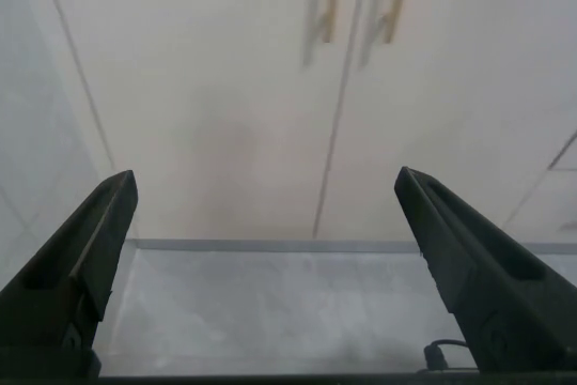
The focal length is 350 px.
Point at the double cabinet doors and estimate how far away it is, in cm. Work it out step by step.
Location: (221, 118)
Edge pixels: (98, 120), (573, 120)
Apparent size = 573 - 98 = 475 px
Real size ≈ 81.4 cm
Depth = focal length × real size / apparent size = 350 × 81.4 / 475 = 60.0 cm
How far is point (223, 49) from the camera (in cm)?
50.8
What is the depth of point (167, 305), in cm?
80.0
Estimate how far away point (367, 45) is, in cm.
50.3
